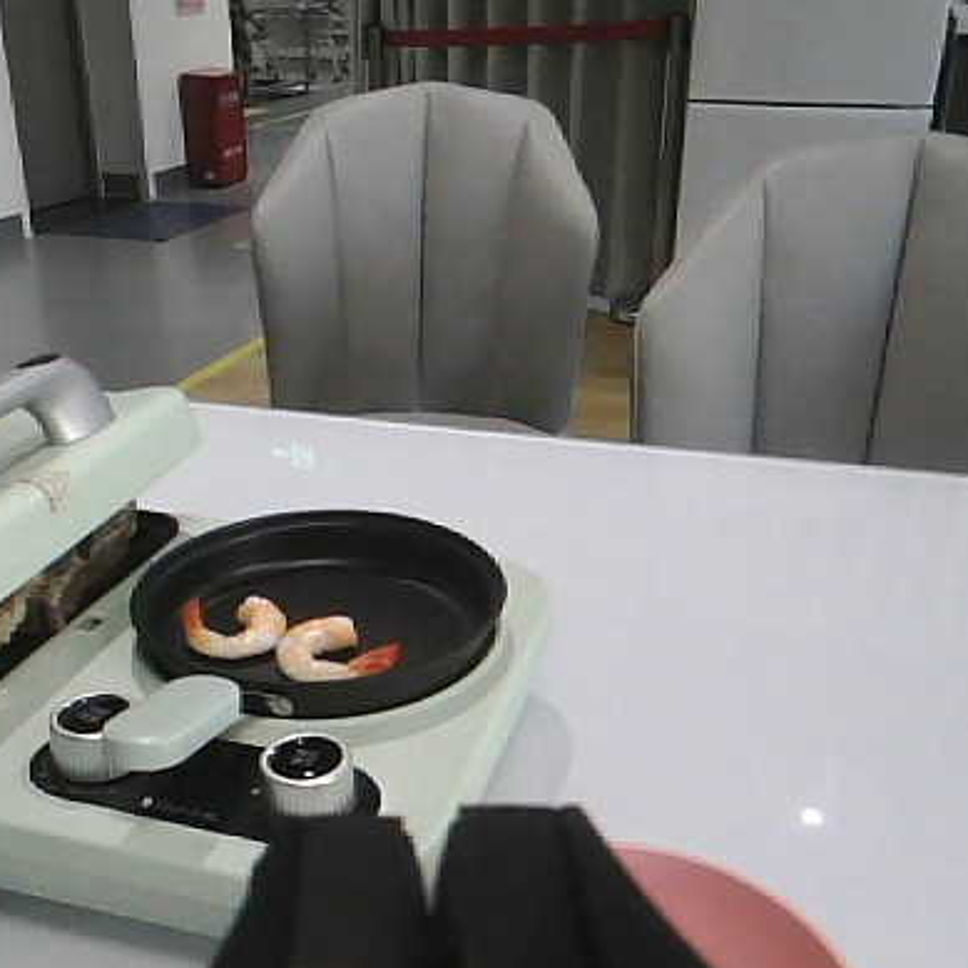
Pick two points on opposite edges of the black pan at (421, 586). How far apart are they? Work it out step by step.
Actual size ~ 15.8 cm
Opposite edges: (133, 613), (498, 613)
Size in pixels = 498 - 133 = 365 px
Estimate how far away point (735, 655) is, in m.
0.637
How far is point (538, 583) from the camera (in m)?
0.586
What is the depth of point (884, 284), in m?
1.263
